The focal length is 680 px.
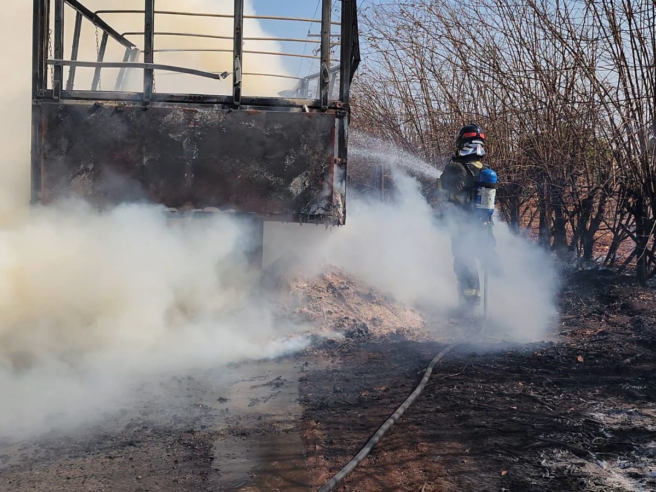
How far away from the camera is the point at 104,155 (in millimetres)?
5460

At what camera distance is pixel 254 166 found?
18.4 feet

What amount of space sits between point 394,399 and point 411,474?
1.12 m

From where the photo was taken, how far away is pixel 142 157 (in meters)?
5.49

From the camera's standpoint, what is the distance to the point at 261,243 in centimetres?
609

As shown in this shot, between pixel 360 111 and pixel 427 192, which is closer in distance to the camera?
pixel 427 192

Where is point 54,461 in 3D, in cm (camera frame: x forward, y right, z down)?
(326, -133, 105)

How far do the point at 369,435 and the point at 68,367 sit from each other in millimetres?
2263

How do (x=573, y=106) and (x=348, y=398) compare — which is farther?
(x=573, y=106)

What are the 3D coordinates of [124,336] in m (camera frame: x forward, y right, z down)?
(5.21, -1.57, 0.70)

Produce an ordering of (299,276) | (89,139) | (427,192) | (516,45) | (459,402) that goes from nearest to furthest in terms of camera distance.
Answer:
(459,402) < (89,139) < (299,276) < (516,45) < (427,192)

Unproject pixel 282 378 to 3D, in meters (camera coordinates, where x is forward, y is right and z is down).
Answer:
(4.81, -0.33, 0.94)

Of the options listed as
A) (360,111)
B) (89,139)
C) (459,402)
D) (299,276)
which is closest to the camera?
(459,402)

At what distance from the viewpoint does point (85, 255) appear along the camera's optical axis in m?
5.34

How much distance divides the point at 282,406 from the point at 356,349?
166 centimetres

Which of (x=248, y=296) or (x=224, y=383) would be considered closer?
(x=224, y=383)

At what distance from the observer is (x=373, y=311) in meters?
6.97

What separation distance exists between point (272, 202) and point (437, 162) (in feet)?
22.1

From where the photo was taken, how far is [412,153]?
12728 mm

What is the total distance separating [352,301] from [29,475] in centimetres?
427

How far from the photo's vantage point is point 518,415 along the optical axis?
154 inches

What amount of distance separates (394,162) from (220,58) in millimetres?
5111

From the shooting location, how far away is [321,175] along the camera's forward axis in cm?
565
